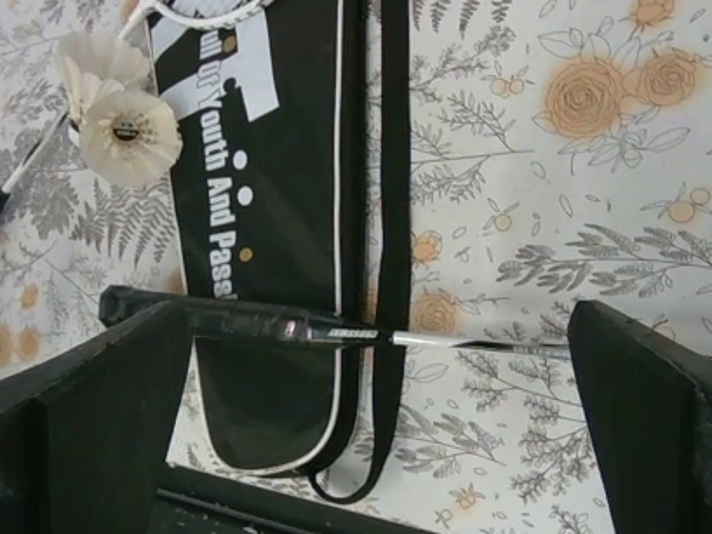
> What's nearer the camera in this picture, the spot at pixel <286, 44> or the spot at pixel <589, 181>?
The spot at pixel <589, 181>.
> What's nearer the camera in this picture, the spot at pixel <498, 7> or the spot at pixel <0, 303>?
The spot at pixel <498, 7>.
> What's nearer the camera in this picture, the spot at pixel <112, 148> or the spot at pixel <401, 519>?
The spot at pixel <401, 519>.
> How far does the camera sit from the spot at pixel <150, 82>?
51.4 cm.
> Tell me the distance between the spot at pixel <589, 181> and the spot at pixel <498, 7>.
11.6 cm.
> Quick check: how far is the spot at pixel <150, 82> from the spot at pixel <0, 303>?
23.5 cm.
